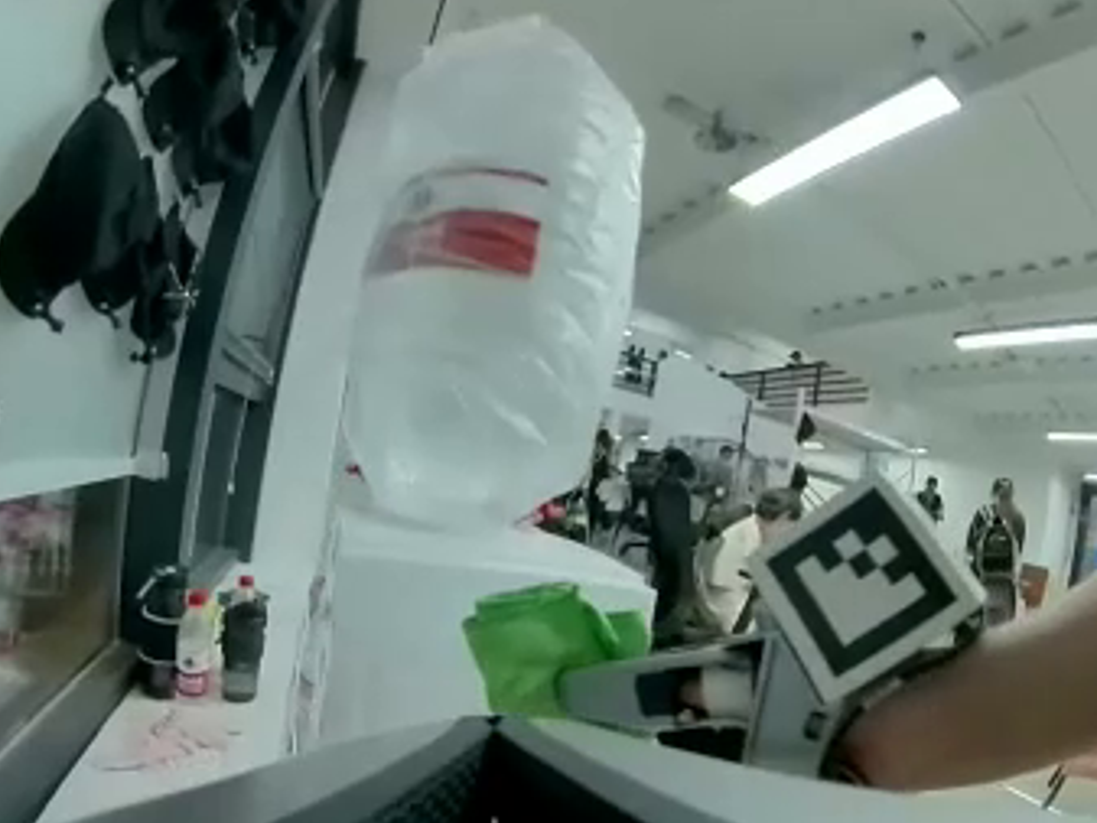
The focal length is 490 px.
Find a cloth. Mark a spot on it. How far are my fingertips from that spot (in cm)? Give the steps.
Where the fingertips would meet: pixel (522, 700), depth ≈ 11.0 cm
Cloth: pixel (528, 635), depth ≈ 24.7 cm
Ahead = object depth − fingertip depth = 24.7 − 11.0 = 13.7 cm
Right of the fingertips ≈ 1.3 cm
Down from the fingertips ≈ 3.0 cm
Distance = √(ahead² + right² + down²) = √(13.7² + 1.3² + 3.0²) = 14.1 cm
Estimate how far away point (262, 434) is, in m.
1.810
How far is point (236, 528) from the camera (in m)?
1.801
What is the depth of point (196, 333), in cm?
86.4
